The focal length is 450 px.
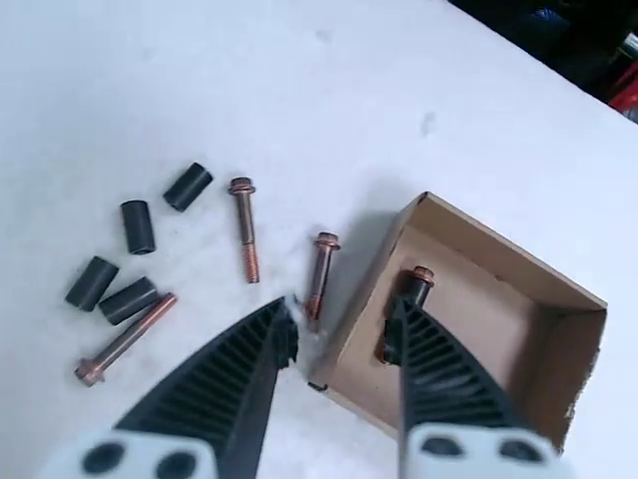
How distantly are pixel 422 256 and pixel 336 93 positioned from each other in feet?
0.470

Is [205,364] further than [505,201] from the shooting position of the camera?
No

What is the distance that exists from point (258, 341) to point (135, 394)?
21.4 centimetres

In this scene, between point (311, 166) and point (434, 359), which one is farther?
point (311, 166)

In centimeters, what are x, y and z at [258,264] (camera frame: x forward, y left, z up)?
(31.8, 4.2, -1.7)

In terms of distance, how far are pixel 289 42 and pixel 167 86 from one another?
0.329 ft

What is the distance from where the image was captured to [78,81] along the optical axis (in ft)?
1.045

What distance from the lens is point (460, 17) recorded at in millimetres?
394

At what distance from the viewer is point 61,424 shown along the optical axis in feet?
0.909

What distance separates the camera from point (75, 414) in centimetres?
28.0

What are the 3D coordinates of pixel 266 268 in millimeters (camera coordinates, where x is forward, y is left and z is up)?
(319, 37, -20)

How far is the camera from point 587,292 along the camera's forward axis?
0.986ft

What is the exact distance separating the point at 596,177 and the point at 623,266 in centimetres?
7.9

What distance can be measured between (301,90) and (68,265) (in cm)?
20.5

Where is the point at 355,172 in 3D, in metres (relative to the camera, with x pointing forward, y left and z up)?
(0.346, -0.028, 0.051)

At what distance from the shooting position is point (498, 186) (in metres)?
0.368

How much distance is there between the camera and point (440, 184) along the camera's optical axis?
1.174 ft

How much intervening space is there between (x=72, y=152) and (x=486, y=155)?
1.018 ft

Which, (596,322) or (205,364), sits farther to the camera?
(596,322)

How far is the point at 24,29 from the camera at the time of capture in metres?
0.318

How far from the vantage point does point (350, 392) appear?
0.309 metres
